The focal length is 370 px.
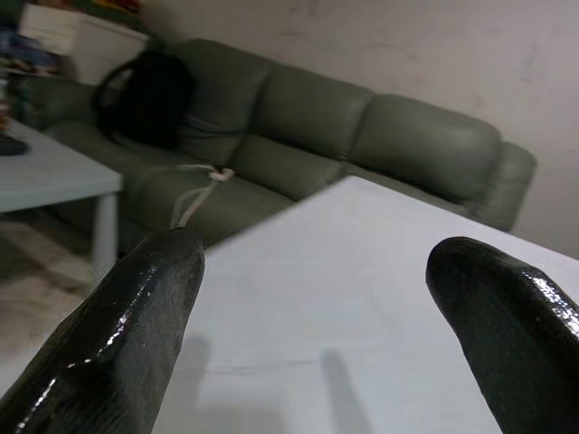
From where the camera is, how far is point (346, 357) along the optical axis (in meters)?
0.239

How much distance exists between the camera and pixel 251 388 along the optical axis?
19.2cm

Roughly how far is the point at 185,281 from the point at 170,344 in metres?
0.015

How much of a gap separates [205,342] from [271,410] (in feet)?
0.178

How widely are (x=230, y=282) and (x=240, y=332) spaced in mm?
54

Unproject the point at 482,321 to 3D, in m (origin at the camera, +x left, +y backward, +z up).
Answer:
(-0.040, -0.079, -0.022)

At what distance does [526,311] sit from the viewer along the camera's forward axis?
0.218 feet

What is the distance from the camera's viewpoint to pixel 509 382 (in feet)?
0.232

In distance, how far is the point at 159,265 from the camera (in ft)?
0.242

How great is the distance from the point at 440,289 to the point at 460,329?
0.039ft

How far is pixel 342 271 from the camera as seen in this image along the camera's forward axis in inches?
14.07

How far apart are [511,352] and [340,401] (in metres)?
0.154

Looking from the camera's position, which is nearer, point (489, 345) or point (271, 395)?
point (489, 345)

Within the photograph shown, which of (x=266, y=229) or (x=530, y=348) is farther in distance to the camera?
(x=266, y=229)

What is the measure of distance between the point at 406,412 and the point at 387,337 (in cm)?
6.9

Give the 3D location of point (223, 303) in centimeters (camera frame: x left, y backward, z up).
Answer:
(4.8, -25.1, -5.9)

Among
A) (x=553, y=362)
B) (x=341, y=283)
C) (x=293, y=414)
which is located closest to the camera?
(x=553, y=362)

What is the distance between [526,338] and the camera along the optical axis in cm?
6.6

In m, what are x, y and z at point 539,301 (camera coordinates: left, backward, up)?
(-0.044, -0.066, -0.015)

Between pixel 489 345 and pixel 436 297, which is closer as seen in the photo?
pixel 489 345

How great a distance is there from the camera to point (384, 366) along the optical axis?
9.53 inches

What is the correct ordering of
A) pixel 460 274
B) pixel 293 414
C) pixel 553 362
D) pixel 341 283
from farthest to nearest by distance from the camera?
pixel 341 283, pixel 293 414, pixel 460 274, pixel 553 362

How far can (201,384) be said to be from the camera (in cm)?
18.4
